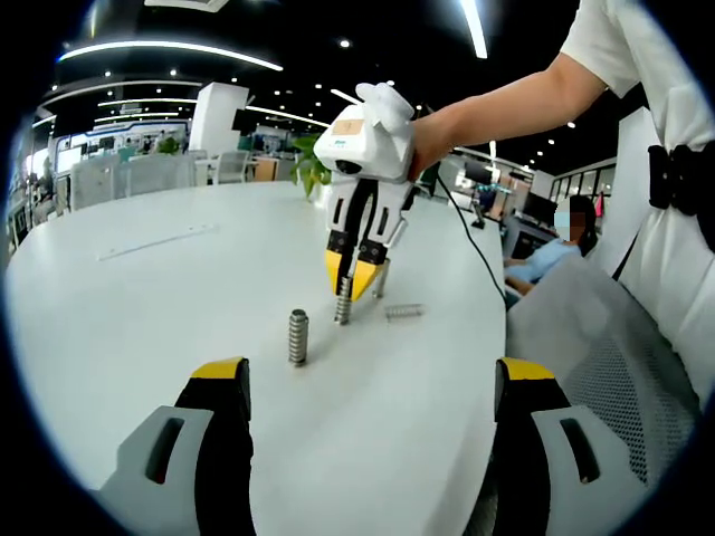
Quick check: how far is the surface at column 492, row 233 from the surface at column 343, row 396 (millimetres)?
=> 1138
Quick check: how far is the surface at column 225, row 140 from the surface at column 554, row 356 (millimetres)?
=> 6237
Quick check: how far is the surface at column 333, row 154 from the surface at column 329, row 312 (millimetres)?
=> 184
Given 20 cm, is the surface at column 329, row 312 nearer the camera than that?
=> no
